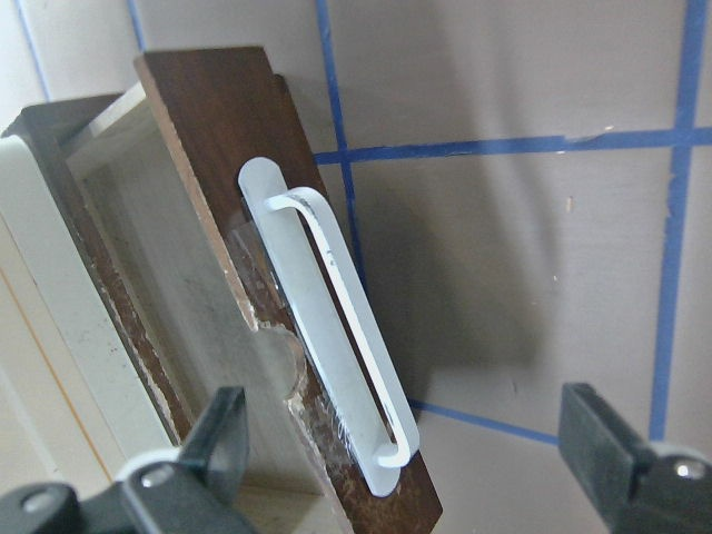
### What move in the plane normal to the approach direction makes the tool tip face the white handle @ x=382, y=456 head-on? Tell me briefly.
0.4 centimetres left and 9.5 centimetres down, then it's aligned.

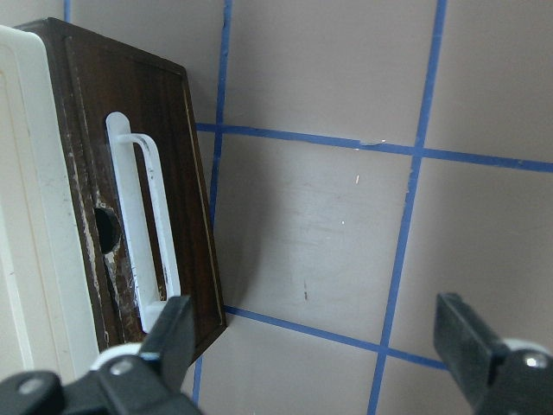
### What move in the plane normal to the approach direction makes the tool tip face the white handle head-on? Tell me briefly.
15.7 centimetres left and 5.6 centimetres up, then it's aligned.

